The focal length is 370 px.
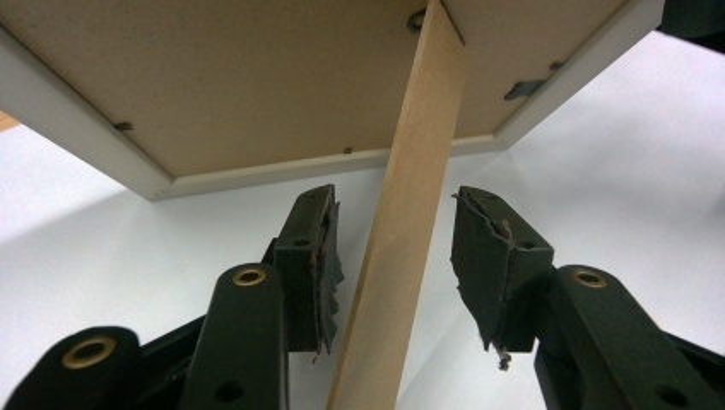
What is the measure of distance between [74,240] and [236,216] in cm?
9.4

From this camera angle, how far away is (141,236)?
22.0cm

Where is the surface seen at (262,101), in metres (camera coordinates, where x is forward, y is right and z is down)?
(0.163, -0.044, -0.046)

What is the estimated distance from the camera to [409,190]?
12.8 centimetres

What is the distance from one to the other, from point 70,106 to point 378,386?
15.1cm

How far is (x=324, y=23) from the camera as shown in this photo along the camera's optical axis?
0.127 meters

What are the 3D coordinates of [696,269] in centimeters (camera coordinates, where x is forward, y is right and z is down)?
(21.9, 19.8, 3.8)

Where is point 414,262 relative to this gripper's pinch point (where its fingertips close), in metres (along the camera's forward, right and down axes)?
(0.031, 0.011, 0.015)

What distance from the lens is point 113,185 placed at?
0.796 feet

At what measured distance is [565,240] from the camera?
0.228 meters

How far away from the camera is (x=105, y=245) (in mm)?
216

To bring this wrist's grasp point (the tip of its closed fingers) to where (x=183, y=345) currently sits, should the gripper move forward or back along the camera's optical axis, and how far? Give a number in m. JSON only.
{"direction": "back", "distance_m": 0.048}

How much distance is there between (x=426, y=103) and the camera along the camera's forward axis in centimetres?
12.9

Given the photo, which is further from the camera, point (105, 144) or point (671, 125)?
point (671, 125)

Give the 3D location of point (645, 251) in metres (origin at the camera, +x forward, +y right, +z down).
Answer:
(0.225, 0.173, 0.028)

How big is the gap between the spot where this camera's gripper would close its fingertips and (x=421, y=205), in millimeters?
32

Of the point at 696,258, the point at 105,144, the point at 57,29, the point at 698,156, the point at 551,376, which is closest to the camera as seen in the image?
the point at 551,376

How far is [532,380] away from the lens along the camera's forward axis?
0.587 ft

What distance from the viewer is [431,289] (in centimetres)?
20.7

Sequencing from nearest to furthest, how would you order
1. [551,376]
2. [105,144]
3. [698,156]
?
1. [551,376]
2. [105,144]
3. [698,156]

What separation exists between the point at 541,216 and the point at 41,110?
0.842 feet

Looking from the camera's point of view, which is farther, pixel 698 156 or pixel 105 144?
pixel 698 156

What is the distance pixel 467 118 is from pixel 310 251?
0.178 m

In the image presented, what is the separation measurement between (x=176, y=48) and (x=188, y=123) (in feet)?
0.160

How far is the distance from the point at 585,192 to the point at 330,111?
0.607 ft

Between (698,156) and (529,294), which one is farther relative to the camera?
(698,156)

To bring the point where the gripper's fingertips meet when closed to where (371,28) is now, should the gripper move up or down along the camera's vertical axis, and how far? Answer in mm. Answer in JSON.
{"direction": "up", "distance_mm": 72}
